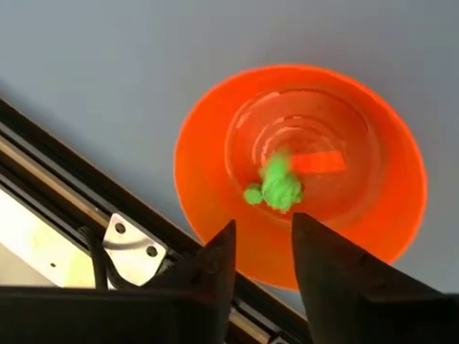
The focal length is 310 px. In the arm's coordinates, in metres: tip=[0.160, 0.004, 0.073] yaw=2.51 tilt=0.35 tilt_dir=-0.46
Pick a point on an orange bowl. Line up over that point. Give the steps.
Orange bowl: pixel (398, 182)
Going straight down, the gripper lands at: (293, 154)
Gap right in the image ≈ 0.053 m
Gap up in the image ≈ -0.001 m
Image right, in the arm's axes = (cos(yaw), sin(yaw)) = (cos(2.51), sin(2.51)) = (-0.807, 0.590)
Image up, in the arm's axes = (-sin(yaw), cos(yaw)) = (-0.590, -0.807)
Move = gap right × image right + gap up × image up = 0.053 × (-0.807, 0.590) + (-0.001) × (-0.590, -0.807) = (-0.042, 0.032) m
Goal = tip + move = (0.160, 0.004) + (-0.042, 0.032) = (0.118, 0.036) m
Distance to move = √((-0.042)² + 0.032²) = 0.053 m
Already lined up (within 0.02 m)? 0.053 ≥ 0.02, so no
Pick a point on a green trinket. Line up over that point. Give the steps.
Green trinket: pixel (275, 186)
Going straight down, the gripper lands at: (293, 154)
Gap right in the image ≈ -0.008 m
Gap up in the image ≈ -0.017 m
Image right, in the arm's axes = (cos(yaw), sin(yaw)) = (cos(2.51), sin(2.51)) = (-0.807, 0.590)
Image up, in the arm's axes = (-sin(yaw), cos(yaw)) = (-0.590, -0.807)
Move = gap right × image right + gap up × image up = -0.008 × (-0.807, 0.590) + (-0.017) × (-0.590, -0.807) = (0.016, 0.009) m
Goal = tip + move = (0.160, 0.004) + (0.016, 0.009) = (0.176, 0.013) m
Distance to move = √(0.016² + 0.009²) = 0.018 m
Already lined up (within 0.02 m)? 0.018 < 0.02, so yes
